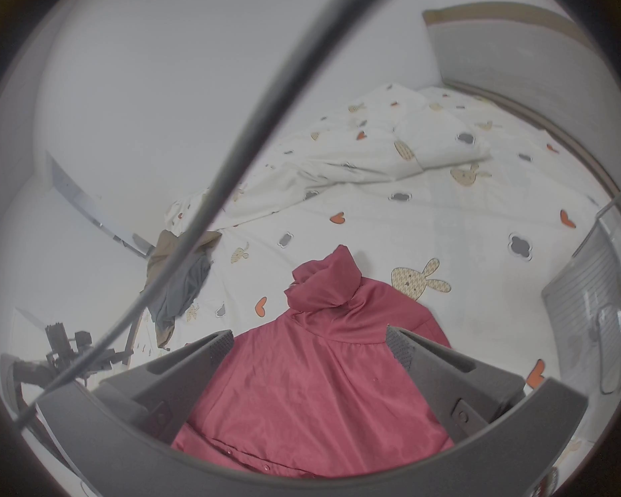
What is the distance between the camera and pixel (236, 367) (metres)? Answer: 0.278 m
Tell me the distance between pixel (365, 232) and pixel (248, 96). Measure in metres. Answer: 0.877 m
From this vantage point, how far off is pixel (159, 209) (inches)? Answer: 46.9 in
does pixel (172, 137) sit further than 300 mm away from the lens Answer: yes
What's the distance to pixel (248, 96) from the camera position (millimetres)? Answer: 644 mm
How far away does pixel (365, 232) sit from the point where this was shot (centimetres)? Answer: 32.1 cm
